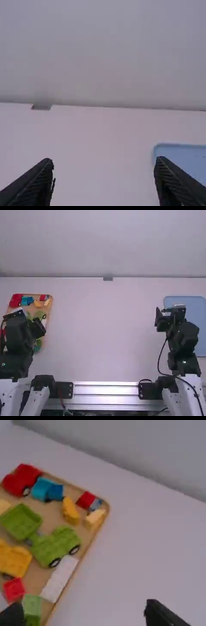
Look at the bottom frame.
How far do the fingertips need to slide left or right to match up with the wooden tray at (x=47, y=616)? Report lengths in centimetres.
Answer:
6.4 centimetres left
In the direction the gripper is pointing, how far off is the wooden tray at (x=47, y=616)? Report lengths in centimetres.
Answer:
approximately 17.2 centimetres
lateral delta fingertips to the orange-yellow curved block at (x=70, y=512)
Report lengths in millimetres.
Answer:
32 millimetres left
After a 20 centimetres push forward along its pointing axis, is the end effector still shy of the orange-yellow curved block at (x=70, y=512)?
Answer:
yes
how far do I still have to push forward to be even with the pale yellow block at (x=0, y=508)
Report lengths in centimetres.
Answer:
approximately 33.4 centimetres
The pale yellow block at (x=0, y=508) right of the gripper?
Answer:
no
